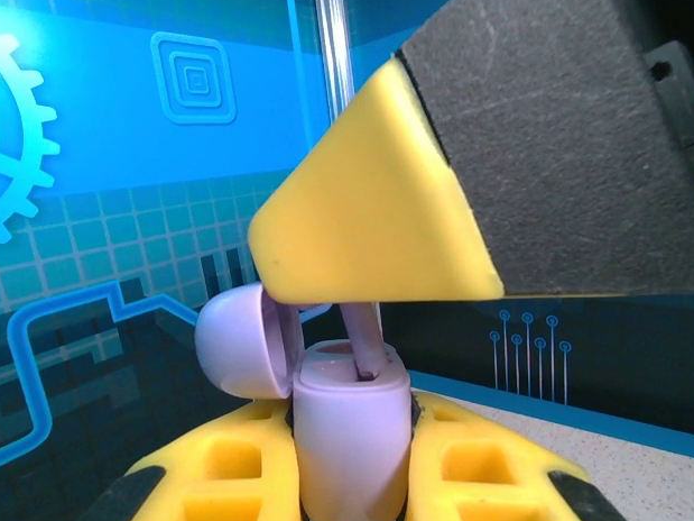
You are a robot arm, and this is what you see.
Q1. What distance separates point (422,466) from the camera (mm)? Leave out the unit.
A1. 62

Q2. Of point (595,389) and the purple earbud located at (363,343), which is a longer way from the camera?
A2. point (595,389)

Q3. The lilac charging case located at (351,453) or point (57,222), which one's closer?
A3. lilac charging case located at (351,453)

